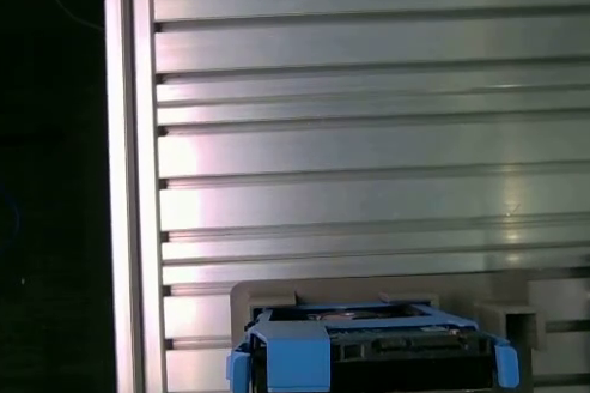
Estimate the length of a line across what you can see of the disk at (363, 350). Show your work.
True span ≈ 11.5 cm
Edge pixels: (228, 356), (510, 345)
Span in pixels = √((510 − 228)² + (356 − 345)²) = 282 px
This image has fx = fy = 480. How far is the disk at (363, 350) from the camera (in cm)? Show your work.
Depth = focal length × true span ÷ span in pixels = 480 × 11.5 ÷ 282 = 19.6 cm
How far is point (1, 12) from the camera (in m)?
1.175
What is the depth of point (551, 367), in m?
0.349
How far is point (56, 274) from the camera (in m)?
1.155
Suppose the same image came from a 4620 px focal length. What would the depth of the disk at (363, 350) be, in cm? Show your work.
Depth = focal length × true span ÷ span in pixels = 4620 × 11.5 ÷ 282 = 188.4 cm
